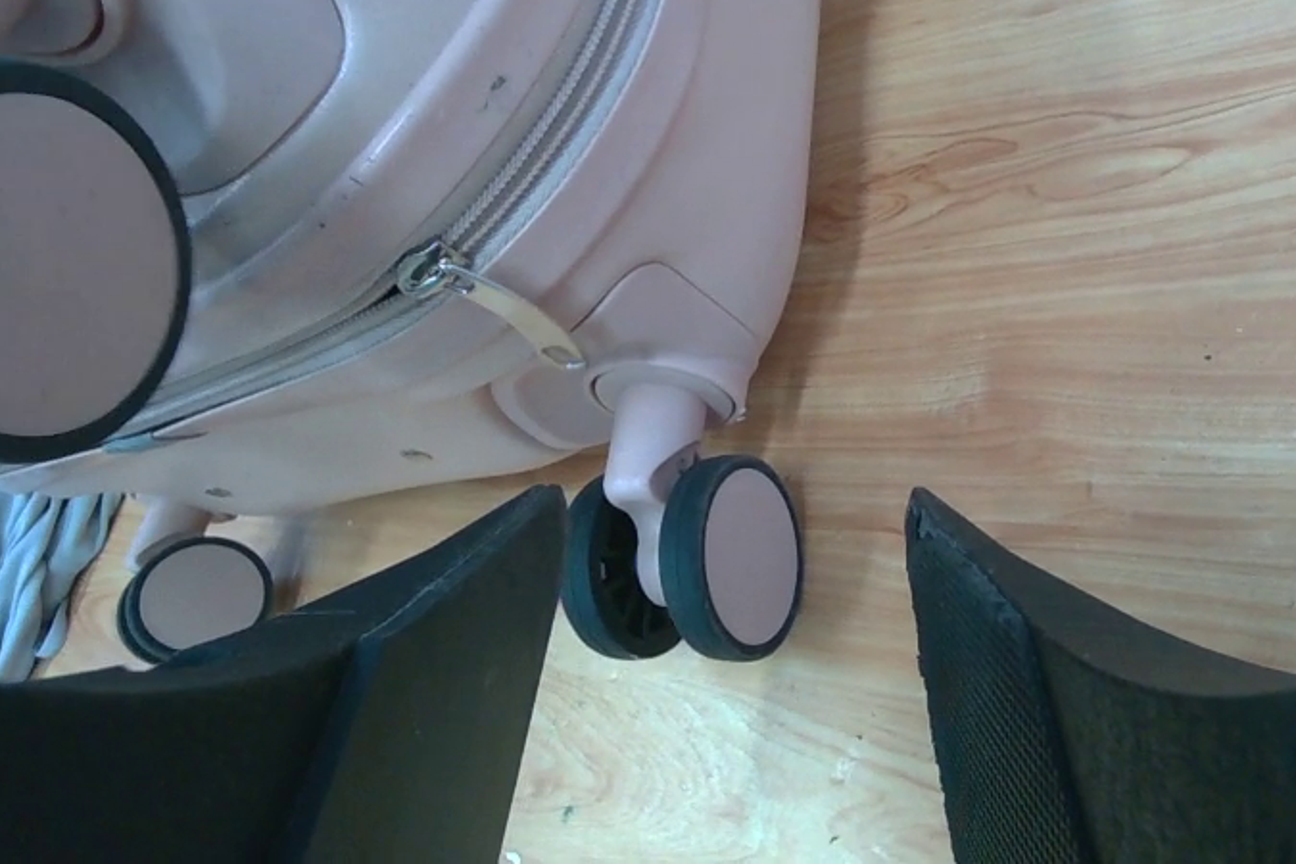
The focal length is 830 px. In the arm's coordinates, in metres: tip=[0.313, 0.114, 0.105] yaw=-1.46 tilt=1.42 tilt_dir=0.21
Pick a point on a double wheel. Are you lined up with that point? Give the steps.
Double wheel: at (730, 532)
Going straight down, the gripper lands at: (924, 621)
Error right in the picture ≈ -0.034 m
Error up in the picture ≈ 0.019 m
Picture right, in the arm's axes = (cos(yaw), sin(yaw)) = (cos(-1.46), sin(-1.46)) = (0.111, -0.994)
Picture up, in the arm's axes = (-sin(yaw), cos(yaw)) = (0.994, 0.111)
Move = error right × picture right + error up × picture up = -0.034 × (0.111, -0.994) + 0.019 × (0.994, 0.111) = (0.015, 0.036) m
Target = tip + move = (0.313, 0.114) + (0.015, 0.036) = (0.328, 0.150) m
Length of the move = √(0.015² + 0.036²) = 0.039 m
Lined up (within 0.02 m)? 0.039 ≥ 0.02, so no
